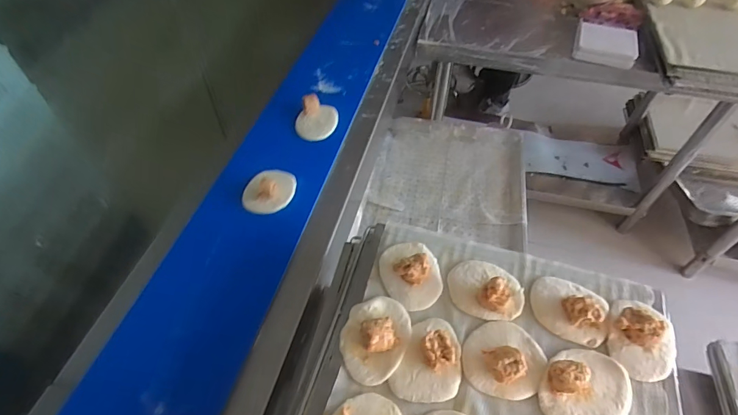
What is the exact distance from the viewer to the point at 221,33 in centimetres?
115.4

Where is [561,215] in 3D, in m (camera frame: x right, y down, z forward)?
(0.827, 0.033, 1.753)

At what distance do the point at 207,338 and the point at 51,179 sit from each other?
100.3 centimetres

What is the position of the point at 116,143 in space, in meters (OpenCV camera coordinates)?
(-1.011, -0.255, 1.634)

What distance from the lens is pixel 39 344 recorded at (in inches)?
46.40

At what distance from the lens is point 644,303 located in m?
0.530

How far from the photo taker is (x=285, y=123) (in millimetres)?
863

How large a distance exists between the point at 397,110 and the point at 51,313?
65.07 inches

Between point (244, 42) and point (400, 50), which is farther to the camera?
point (244, 42)

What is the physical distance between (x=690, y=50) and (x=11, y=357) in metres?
1.956

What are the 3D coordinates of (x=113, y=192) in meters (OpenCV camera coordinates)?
(-0.974, -0.057, 1.552)

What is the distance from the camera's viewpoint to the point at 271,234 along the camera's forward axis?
0.721 meters

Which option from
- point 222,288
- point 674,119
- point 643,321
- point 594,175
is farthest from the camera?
point 674,119

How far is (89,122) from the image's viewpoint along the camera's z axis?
1.494 metres

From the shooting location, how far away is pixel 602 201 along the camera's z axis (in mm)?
1672

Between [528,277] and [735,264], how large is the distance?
4.813ft

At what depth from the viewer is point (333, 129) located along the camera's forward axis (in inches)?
34.01

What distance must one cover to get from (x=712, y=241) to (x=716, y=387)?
1.124 m

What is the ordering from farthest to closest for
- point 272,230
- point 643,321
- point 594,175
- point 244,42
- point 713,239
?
1. point 594,175
2. point 713,239
3. point 244,42
4. point 272,230
5. point 643,321

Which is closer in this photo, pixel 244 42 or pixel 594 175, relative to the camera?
pixel 244 42

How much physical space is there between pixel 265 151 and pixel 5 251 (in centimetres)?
81.4

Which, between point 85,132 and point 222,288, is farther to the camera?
point 85,132

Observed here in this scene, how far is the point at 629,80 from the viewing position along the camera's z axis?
108.9 centimetres
